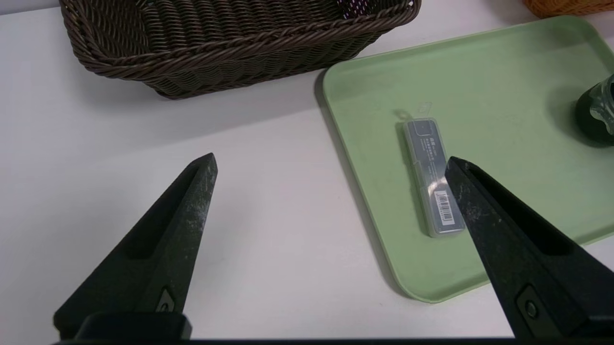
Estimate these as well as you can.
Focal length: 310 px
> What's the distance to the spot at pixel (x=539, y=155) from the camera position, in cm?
approximately 34.5 cm
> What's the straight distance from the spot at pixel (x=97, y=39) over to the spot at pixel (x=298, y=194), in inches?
approximately 8.5 in
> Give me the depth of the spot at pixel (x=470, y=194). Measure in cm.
approximately 10.4 cm
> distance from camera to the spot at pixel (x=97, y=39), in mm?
approximately 248 mm
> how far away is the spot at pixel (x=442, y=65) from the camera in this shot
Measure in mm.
approximately 377 mm
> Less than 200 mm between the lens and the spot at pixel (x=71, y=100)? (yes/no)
no
